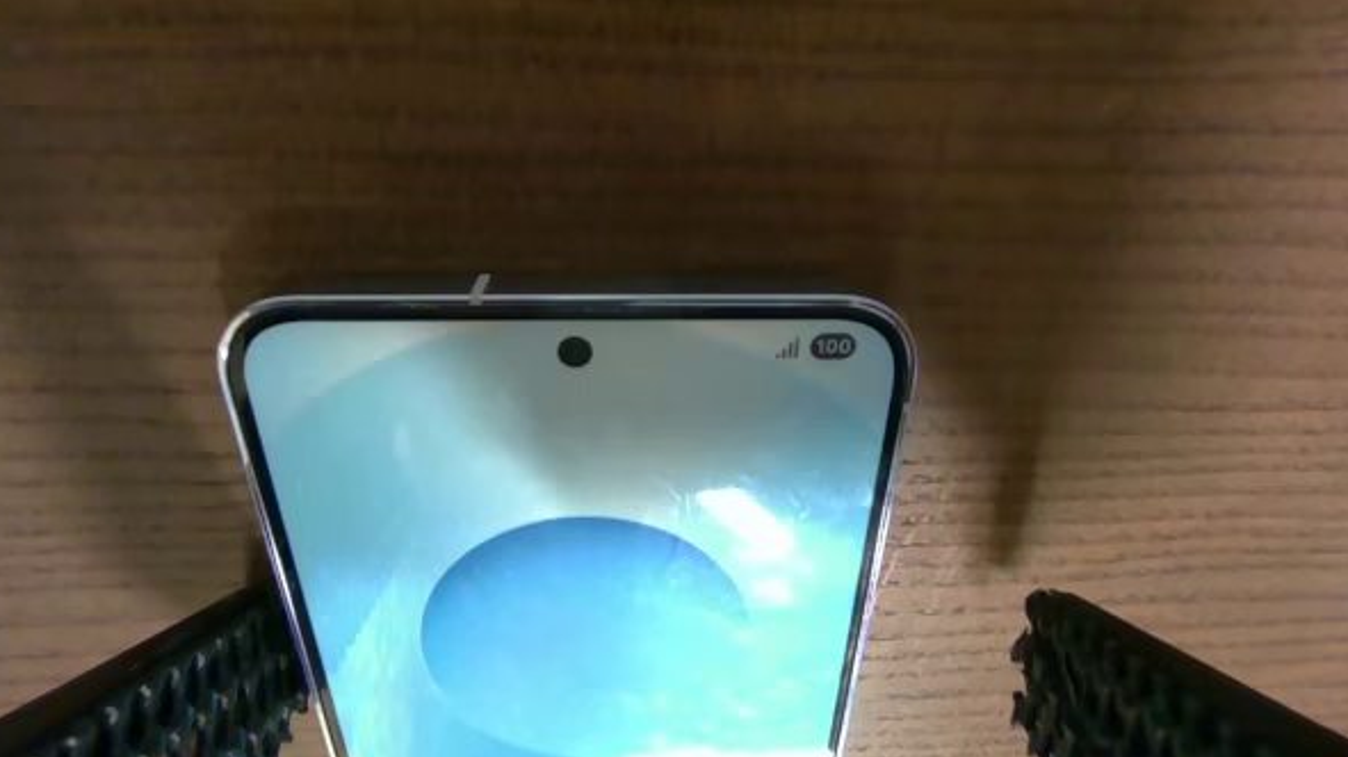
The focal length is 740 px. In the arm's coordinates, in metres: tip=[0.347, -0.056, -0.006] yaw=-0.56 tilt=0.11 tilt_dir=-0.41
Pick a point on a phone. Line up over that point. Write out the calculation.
Phone: pixel (571, 475)
Spot straight below the gripper: (664, 633)
Gap right in the image ≈ -0.010 m
Gap up in the image ≈ 0.028 m
Image right, in the arm's axes = (cos(yaw), sin(yaw)) = (cos(-0.56), sin(-0.56)) = (0.847, -0.531)
Image up, in the arm's axes = (-sin(yaw), cos(yaw)) = (0.531, 0.847)
Move = gap right × image right + gap up × image up = -0.010 × (0.847, -0.531) + 0.028 × (0.531, 0.847) = (0.006, 0.029) m
Goal = tip + move = (0.347, -0.056) + (0.006, 0.029) = (0.353, -0.027) m
Length of the move = √(0.006² + 0.029²) = 0.030 m
Already lined up (within 0.02 m)? 0.030 ≥ 0.02, so no
